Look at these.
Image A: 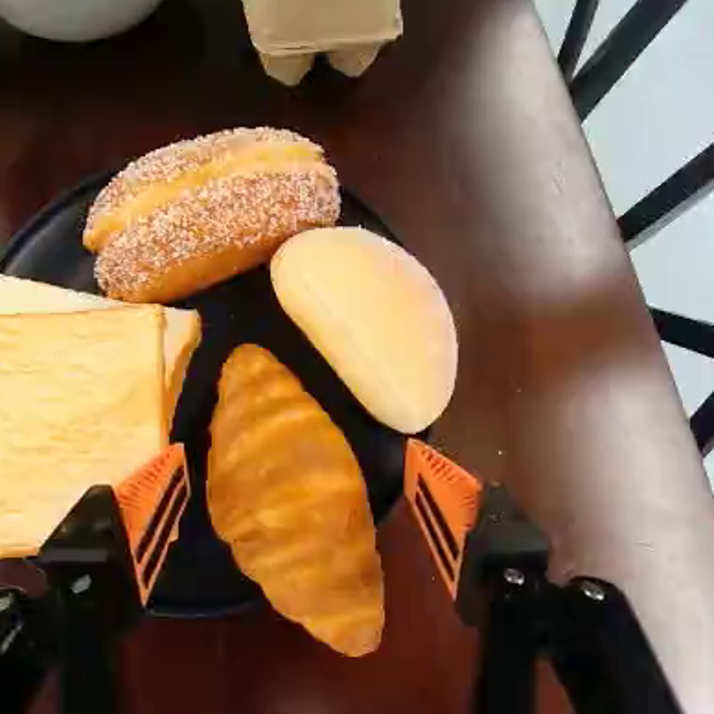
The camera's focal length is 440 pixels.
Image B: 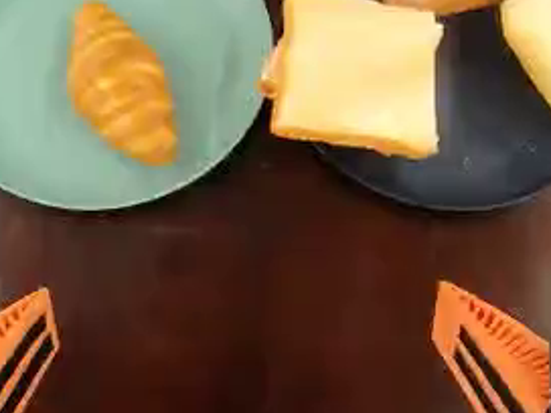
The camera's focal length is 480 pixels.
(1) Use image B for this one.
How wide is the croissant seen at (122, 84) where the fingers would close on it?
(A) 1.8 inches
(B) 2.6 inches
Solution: (B) 2.6 inches
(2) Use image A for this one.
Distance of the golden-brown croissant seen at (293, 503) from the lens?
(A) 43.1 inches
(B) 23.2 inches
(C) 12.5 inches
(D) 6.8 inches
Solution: (D) 6.8 inches
